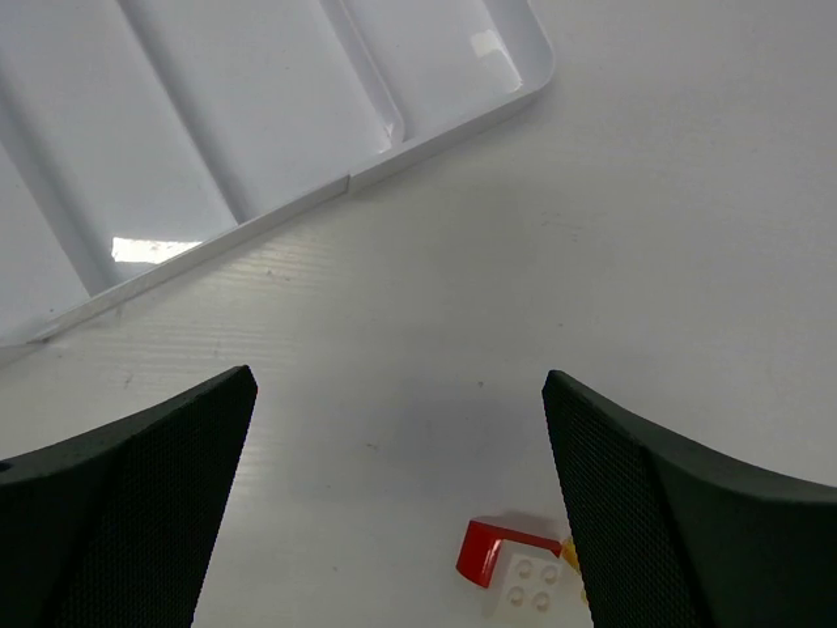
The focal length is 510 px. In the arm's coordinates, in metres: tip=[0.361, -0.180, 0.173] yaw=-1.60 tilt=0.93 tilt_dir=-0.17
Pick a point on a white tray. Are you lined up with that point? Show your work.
White tray: at (170, 127)
Going straight down, the gripper lands at: (360, 356)
Error right in the image ≈ -0.109 m
Error up in the image ≈ 0.127 m
Image right, in the arm's axes = (cos(yaw), sin(yaw)) = (cos(-1.60), sin(-1.60)) = (-0.029, -1.000)
Image up, in the arm's axes = (-sin(yaw), cos(yaw)) = (1.000, -0.029)
Move = error right * image right + error up * image up = -0.109 * (-0.029, -1.000) + 0.127 * (1.000, -0.029) = (0.130, 0.105) m
New position = tip + move = (0.361, -0.180) + (0.130, 0.105) = (0.491, -0.075) m
Distance to move = sqrt(0.130^2 + 0.105^2) = 0.167 m
Lined up (within 0.02 m)? 0.167 >= 0.02, so no
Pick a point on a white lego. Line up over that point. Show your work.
White lego: at (525, 594)
Going straight down, the gripper lands at: (360, 356)
Error right in the image ≈ 0.103 m
Error up in the image ≈ -0.147 m
Image right, in the arm's axes = (cos(yaw), sin(yaw)) = (cos(-1.60), sin(-1.60)) = (-0.029, -1.000)
Image up, in the arm's axes = (-sin(yaw), cos(yaw)) = (1.000, -0.029)
Move = error right * image right + error up * image up = 0.103 * (-0.029, -1.000) + (-0.147) * (1.000, -0.029) = (-0.150, -0.099) m
New position = tip + move = (0.361, -0.180) + (-0.150, -0.099) = (0.211, -0.279) m
Distance to move = sqrt((-0.150)^2 + (-0.099)^2) = 0.180 m
Lined up before the move (within 0.02 m)? 0.180 >= 0.02, so no
